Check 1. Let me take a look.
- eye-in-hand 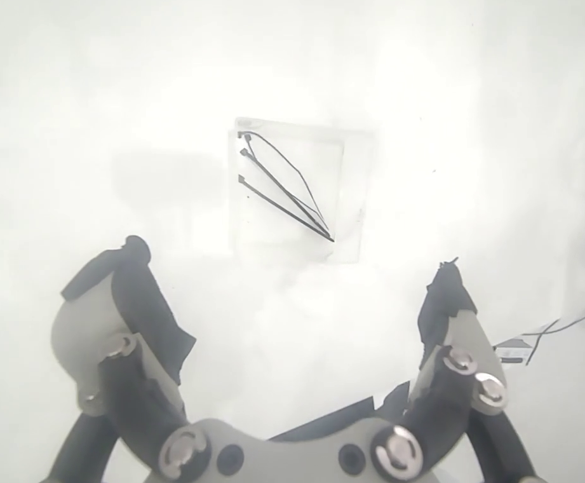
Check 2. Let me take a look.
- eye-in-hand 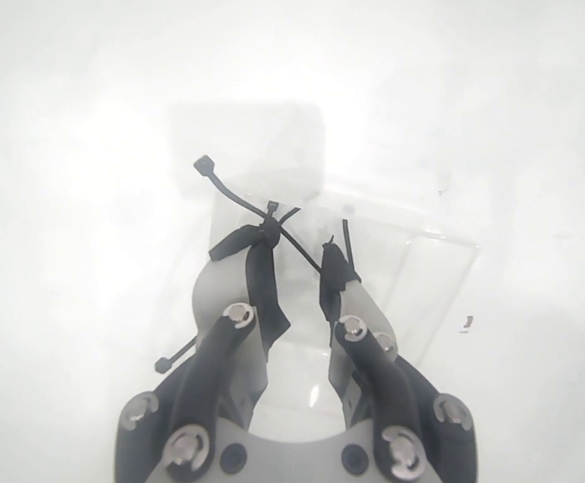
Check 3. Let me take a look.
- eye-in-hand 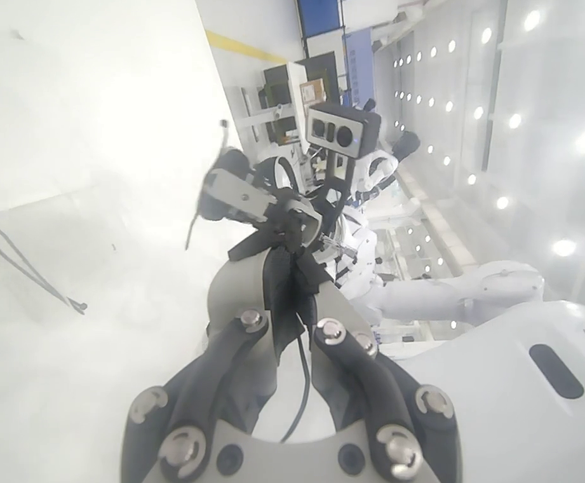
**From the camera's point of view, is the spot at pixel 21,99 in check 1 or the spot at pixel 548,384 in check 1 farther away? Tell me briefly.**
That would be the spot at pixel 548,384 in check 1.

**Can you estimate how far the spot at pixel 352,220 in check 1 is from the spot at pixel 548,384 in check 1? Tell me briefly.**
Around 193.7 cm, point to point.

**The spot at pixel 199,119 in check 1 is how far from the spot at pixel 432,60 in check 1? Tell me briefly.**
My estimate is 19.1 cm.

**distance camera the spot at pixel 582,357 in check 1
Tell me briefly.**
It's roughly 145.7 cm from the lens.

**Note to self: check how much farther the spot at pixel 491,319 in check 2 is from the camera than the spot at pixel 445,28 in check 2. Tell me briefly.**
3.8 cm, approximately.

